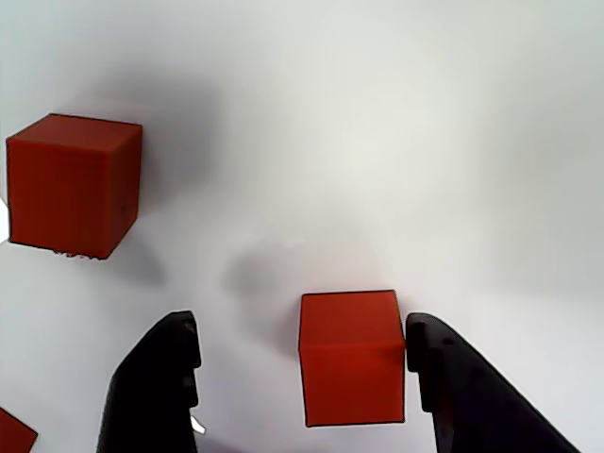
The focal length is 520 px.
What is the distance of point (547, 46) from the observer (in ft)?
0.328

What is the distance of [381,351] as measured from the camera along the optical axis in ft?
0.333

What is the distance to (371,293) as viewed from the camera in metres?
0.123

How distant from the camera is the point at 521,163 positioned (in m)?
0.111

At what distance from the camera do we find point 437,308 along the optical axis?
0.126 meters

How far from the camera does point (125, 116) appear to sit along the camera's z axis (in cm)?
10.8
